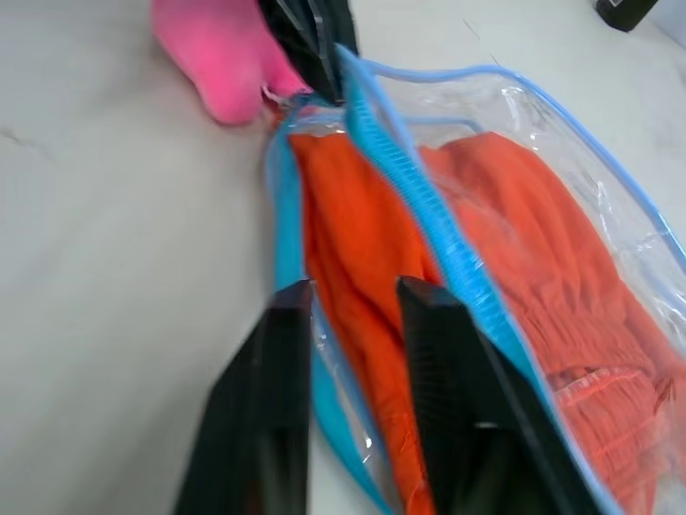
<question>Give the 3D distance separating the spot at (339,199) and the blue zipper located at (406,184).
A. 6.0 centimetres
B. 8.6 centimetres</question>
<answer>A</answer>
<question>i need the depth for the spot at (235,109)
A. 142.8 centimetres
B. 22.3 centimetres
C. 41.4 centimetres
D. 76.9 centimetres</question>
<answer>B</answer>
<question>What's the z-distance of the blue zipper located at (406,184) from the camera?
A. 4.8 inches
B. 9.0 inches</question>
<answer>A</answer>
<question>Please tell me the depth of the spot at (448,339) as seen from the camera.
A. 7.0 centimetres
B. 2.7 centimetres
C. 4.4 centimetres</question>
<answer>A</answer>
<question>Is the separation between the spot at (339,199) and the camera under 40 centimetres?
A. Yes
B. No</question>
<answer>A</answer>
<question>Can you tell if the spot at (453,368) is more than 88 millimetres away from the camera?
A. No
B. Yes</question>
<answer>A</answer>
